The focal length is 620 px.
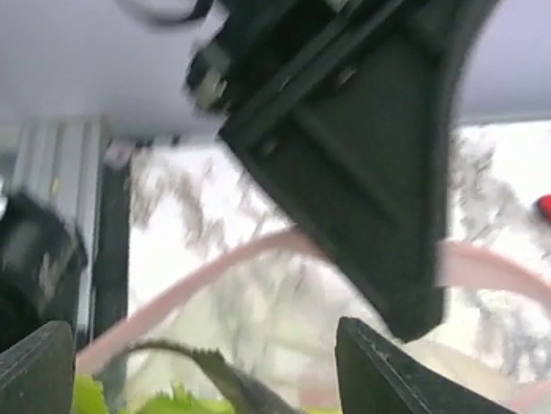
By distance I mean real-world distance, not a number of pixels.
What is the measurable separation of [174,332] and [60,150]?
0.27m

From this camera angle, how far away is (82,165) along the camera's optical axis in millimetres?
654

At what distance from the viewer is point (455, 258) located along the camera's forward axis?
19.5cm

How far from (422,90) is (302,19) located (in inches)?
1.54

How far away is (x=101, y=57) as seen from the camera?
650mm

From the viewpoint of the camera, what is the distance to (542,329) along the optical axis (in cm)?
52.8

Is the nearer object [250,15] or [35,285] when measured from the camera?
[250,15]

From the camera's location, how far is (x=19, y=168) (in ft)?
2.12

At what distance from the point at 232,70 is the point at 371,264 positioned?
71 millimetres

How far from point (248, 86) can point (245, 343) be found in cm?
36.2

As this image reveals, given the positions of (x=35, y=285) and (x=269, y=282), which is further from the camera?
(x=269, y=282)

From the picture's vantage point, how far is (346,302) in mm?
540

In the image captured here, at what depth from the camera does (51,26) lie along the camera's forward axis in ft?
2.02

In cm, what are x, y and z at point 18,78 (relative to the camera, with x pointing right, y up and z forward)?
(-27.5, 13.7, 65.2)

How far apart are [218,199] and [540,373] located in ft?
1.07

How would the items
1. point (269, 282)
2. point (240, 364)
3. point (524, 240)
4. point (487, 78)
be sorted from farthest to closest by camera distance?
point (487, 78)
point (524, 240)
point (269, 282)
point (240, 364)

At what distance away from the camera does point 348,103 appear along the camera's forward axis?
18.5 cm

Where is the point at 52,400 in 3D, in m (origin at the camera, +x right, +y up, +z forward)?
(-0.046, -0.040, 0.121)

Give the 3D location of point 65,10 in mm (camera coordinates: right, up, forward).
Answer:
(-207, 192, 607)

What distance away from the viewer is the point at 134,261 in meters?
0.56

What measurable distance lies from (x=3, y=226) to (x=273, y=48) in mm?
285

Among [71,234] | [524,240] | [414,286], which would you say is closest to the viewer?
[414,286]

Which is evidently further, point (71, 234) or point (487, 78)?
point (487, 78)
